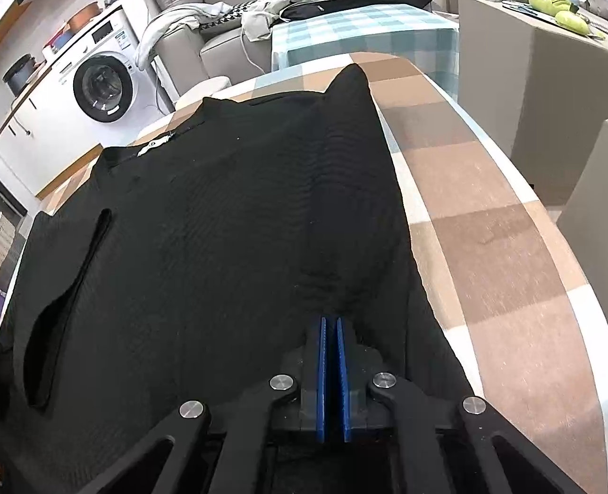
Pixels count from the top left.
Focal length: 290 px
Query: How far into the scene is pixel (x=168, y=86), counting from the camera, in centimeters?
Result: 157.6 cm
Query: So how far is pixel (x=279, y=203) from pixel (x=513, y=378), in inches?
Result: 7.2 in
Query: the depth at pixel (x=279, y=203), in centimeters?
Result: 19.7 cm
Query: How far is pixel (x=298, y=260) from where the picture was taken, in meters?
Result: 0.165 m
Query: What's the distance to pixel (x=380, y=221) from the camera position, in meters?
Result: 0.159 m
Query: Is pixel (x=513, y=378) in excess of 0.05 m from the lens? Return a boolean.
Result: True
